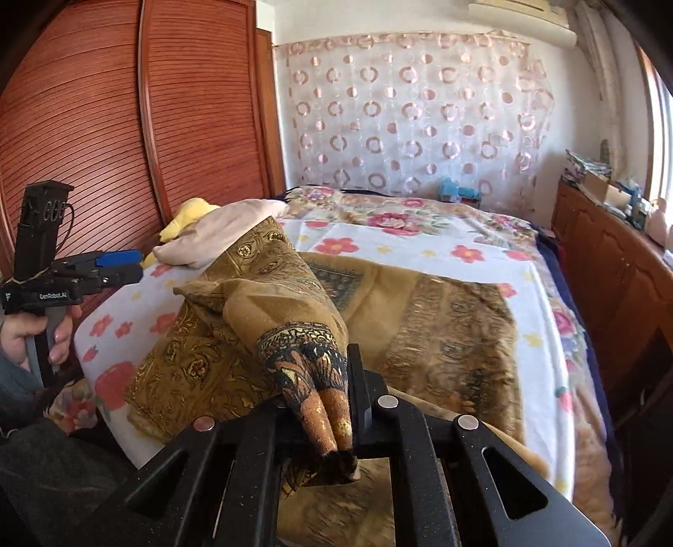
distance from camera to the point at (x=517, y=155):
1.4 metres
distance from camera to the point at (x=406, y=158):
1.8 metres
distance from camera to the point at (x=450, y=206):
1.2 metres
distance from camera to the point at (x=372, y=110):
1.7 metres
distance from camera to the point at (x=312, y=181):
2.2 metres
